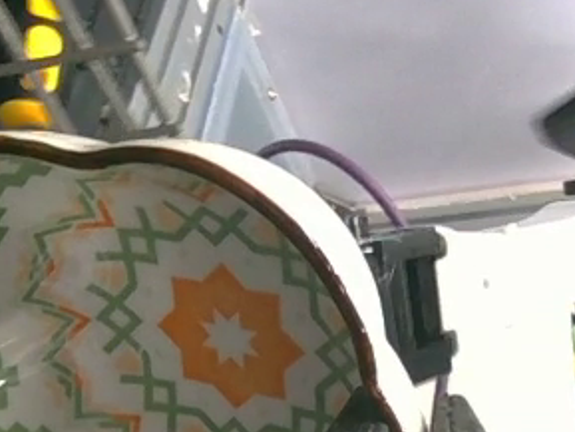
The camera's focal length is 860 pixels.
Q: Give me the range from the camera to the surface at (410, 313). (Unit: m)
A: about 0.36 m
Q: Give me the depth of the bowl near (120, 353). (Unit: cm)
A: about 17 cm
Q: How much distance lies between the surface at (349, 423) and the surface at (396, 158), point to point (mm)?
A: about 614 mm
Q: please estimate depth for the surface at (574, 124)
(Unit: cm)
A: about 15 cm
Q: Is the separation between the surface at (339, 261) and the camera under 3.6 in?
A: no
